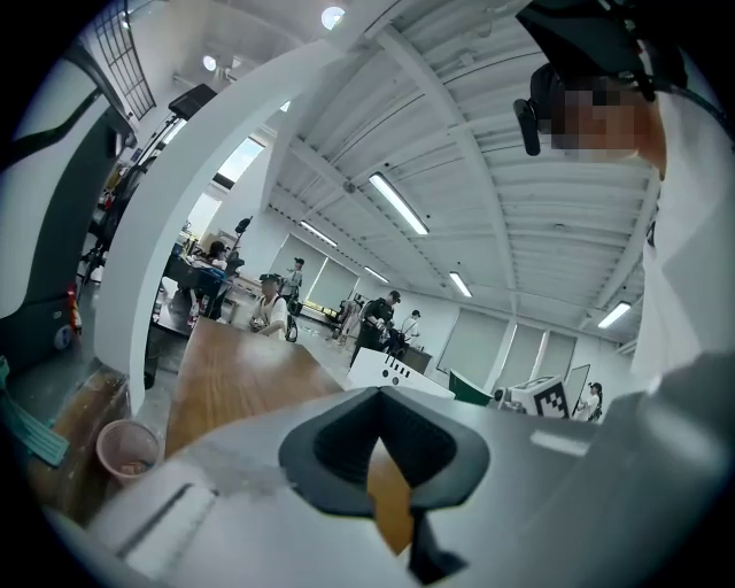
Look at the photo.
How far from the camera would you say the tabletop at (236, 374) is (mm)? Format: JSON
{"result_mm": 429}
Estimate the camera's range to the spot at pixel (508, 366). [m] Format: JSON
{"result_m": 3.489}
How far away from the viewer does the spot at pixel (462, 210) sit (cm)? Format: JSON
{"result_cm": 212.6}
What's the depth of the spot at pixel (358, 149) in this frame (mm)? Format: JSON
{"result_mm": 1848}
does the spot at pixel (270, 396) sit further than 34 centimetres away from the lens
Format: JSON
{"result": true}
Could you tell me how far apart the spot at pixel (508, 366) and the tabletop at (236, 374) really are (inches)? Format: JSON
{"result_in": 199.7}
